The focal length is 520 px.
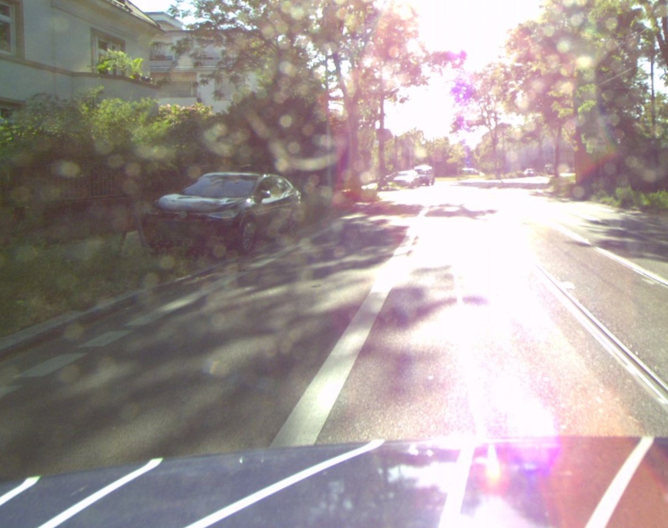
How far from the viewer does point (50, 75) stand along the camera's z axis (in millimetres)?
19859

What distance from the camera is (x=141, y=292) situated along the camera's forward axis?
27.7 ft

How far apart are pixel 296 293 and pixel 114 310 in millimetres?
2157

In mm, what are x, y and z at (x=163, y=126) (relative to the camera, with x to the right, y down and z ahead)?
(-5790, -5024, 20372)

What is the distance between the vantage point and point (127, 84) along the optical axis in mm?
21614

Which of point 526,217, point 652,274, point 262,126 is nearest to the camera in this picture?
point 652,274

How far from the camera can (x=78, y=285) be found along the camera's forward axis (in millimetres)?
7940

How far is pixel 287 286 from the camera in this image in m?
8.65

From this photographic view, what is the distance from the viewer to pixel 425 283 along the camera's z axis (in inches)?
311

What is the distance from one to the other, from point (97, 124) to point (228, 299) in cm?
1417

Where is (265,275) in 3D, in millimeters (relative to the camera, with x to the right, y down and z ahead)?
(-1035, 150, 9757)

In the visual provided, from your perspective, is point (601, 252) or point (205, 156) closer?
point (601, 252)

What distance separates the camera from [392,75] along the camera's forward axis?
38076 mm

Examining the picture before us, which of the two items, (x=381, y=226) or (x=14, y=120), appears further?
(x=381, y=226)

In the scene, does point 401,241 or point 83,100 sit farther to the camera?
point 83,100

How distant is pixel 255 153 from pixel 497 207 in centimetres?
1371

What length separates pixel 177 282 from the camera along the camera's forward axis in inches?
354

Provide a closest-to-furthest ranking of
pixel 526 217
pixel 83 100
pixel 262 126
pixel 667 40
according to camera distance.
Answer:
pixel 667 40
pixel 526 217
pixel 83 100
pixel 262 126

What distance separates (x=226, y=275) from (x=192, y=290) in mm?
1070

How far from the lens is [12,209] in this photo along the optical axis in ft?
38.3

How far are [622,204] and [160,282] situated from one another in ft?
54.3

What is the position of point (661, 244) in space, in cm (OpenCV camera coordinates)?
(694, -29, 994)

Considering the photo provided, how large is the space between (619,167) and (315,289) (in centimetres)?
2658
